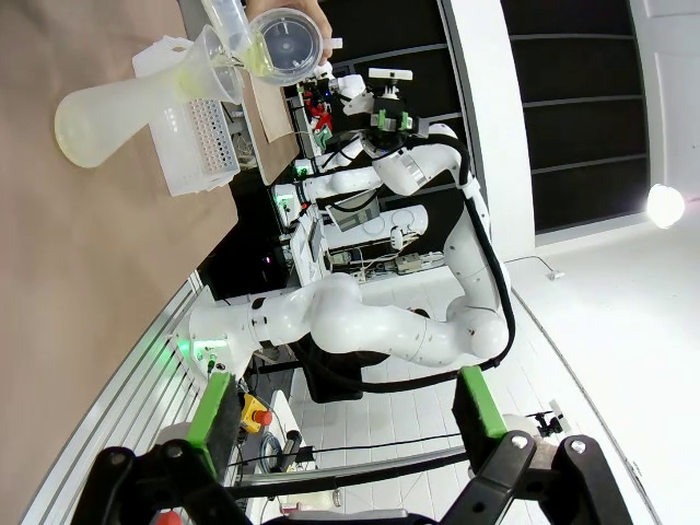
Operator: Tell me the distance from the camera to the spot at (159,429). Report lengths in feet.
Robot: Depth: 2.1ft.
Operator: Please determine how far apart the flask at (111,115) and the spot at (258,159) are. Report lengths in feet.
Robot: It's about 4.6ft.
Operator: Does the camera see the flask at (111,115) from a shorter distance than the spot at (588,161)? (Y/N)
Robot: Y.
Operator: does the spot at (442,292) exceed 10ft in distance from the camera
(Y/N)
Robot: Y.
